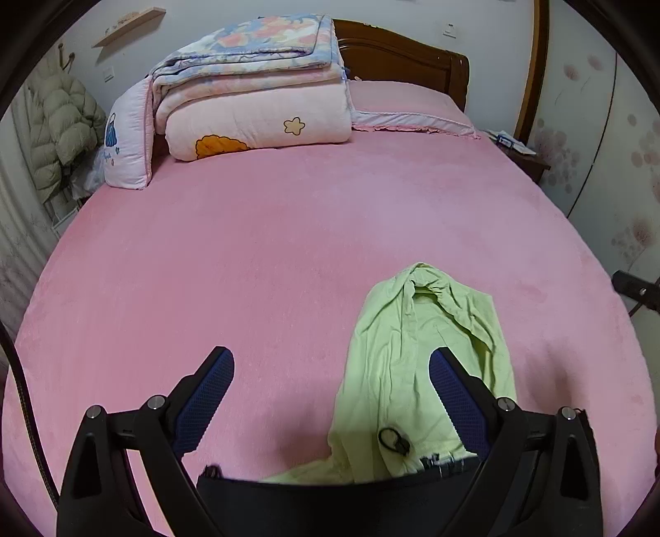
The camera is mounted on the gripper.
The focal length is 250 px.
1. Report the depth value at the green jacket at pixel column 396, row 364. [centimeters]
Roughly 26.6 cm
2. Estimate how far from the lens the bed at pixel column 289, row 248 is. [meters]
Roughly 0.429 m
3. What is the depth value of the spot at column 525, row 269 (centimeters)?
Roughly 40.3 cm
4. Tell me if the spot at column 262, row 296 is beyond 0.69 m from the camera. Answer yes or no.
No
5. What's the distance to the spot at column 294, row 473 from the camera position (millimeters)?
Roughly 210 mm
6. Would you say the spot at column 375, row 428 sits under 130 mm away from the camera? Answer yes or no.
No
